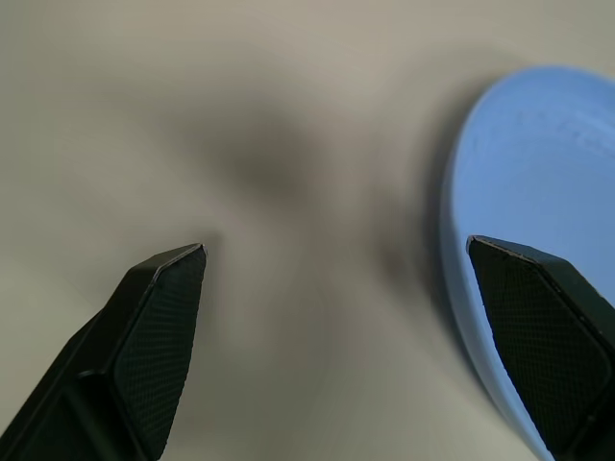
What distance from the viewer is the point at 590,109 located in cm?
19.1

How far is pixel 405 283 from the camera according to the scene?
13.8cm

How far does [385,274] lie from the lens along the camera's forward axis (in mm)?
137

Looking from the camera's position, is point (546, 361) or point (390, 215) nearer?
point (546, 361)

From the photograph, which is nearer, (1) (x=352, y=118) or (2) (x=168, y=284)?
(2) (x=168, y=284)

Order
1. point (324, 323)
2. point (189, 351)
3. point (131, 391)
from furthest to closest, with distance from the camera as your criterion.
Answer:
point (324, 323) > point (189, 351) > point (131, 391)

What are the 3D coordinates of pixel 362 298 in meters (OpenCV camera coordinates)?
(0.020, 0.023, 0.130)

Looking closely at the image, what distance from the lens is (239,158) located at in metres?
0.132

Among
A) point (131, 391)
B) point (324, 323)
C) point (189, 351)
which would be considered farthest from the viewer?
point (324, 323)

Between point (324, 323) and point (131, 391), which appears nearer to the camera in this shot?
point (131, 391)

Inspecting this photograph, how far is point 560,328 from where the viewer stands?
2.58 inches

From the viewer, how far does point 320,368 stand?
115 millimetres

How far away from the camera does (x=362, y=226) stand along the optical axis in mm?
140

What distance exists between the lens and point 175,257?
0.081 m

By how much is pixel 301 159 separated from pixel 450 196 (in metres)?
0.057

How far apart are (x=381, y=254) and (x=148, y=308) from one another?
9.1cm

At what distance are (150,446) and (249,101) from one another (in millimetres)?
114

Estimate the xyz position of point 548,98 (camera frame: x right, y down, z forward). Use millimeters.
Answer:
(116, -63, 179)

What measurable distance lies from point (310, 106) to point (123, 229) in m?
0.083

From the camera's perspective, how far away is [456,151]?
0.143m

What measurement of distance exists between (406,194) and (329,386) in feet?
0.260

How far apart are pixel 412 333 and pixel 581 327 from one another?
2.88 inches

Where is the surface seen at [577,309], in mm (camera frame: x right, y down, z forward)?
(46, 13, 63)
